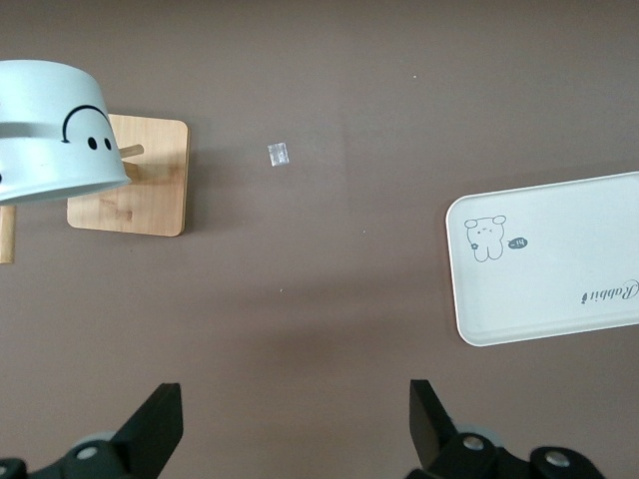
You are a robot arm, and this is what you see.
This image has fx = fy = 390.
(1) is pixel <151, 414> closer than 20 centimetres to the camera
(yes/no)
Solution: yes
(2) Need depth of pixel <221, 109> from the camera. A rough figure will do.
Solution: 53 centimetres
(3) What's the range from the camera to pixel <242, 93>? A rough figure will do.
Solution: 53 centimetres
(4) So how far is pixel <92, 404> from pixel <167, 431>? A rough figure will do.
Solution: 55 centimetres
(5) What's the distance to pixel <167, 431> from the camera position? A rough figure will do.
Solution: 14 centimetres
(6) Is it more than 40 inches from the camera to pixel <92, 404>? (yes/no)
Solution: no
